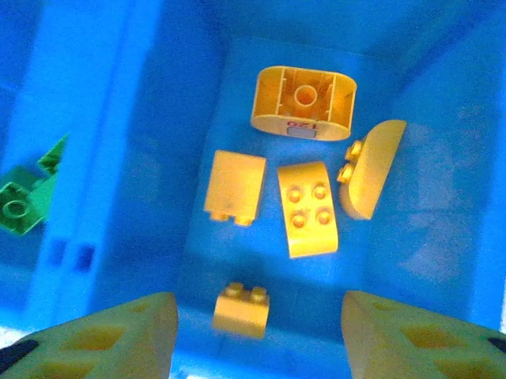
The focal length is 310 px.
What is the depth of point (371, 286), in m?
0.19
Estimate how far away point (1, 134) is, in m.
0.23
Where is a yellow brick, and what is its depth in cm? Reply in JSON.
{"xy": [234, 189], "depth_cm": 19.1}
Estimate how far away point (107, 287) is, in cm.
12.3
